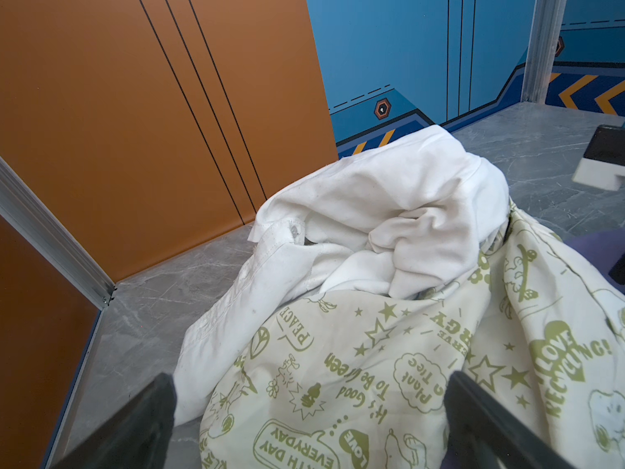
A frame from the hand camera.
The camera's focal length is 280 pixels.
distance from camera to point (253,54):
52 centimetres
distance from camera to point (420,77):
66 centimetres
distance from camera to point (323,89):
60 centimetres
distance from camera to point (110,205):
57 centimetres
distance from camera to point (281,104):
59 centimetres
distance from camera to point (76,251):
57 centimetres
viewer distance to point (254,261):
30 centimetres
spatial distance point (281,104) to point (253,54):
10 centimetres
